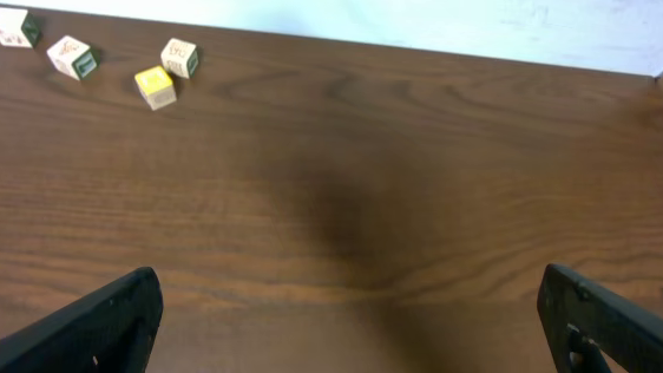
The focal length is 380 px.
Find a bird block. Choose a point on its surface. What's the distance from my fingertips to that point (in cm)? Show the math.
Where the fingertips would meet: pixel (341, 299), depth ~ 9.5 cm
Bird block: pixel (13, 26), depth ~ 42.4 cm
Ahead = object depth - fingertip depth = 42.4 - 9.5 = 32.9 cm
Right of the fingertips ~ -36.8 cm
Down from the fingertips ~ -18.3 cm
Distance = sqrt(ahead**2 + right**2 + down**2) = sqrt(32.9**2 + (-36.8)**2 + (-18.3)**2) = 52.6 cm
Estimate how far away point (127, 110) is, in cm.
43.0
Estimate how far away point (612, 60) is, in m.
0.602
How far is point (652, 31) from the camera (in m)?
0.550
